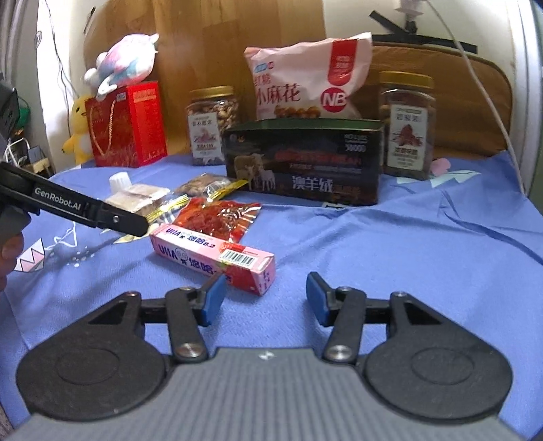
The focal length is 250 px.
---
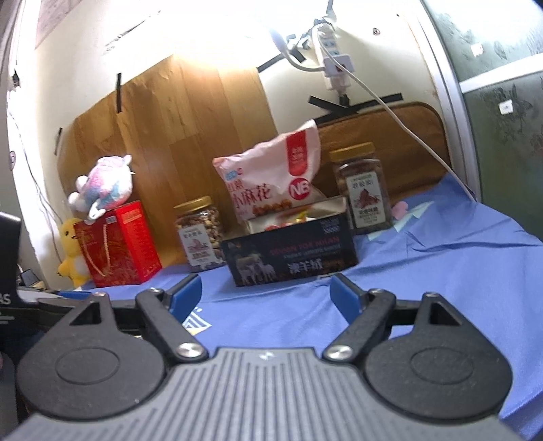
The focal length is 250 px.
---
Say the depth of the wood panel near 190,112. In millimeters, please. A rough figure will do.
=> roughly 556mm
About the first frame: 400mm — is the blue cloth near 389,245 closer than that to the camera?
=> yes
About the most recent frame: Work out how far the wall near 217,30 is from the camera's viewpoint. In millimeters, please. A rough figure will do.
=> roughly 498mm
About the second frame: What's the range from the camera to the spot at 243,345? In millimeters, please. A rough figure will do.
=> roughly 246mm
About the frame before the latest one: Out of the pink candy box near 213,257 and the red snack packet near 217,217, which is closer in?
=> the pink candy box
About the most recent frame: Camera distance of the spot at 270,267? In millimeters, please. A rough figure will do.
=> roughly 379mm
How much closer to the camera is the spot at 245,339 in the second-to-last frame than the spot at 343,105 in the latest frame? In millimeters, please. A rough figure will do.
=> 360mm
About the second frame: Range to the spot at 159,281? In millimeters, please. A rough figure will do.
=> roughly 518mm
